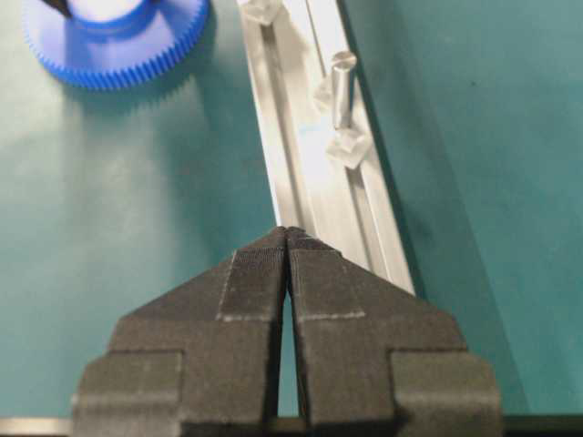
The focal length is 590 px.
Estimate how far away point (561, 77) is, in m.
0.348
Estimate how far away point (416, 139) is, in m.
0.339
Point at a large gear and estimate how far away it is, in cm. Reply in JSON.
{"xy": [122, 52], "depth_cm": 36.3}
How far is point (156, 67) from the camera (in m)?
0.365
